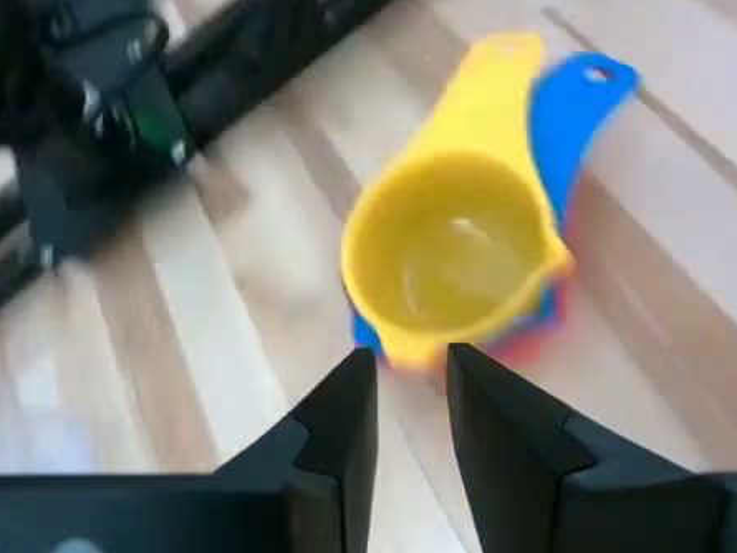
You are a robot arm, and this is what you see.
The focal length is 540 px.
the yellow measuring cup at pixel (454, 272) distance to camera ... 0.24 m
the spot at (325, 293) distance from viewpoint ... 0.27 m
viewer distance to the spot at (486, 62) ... 0.22 m
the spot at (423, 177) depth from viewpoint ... 0.22 m
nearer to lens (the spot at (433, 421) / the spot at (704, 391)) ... the spot at (704, 391)
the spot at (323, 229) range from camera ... 0.29 m
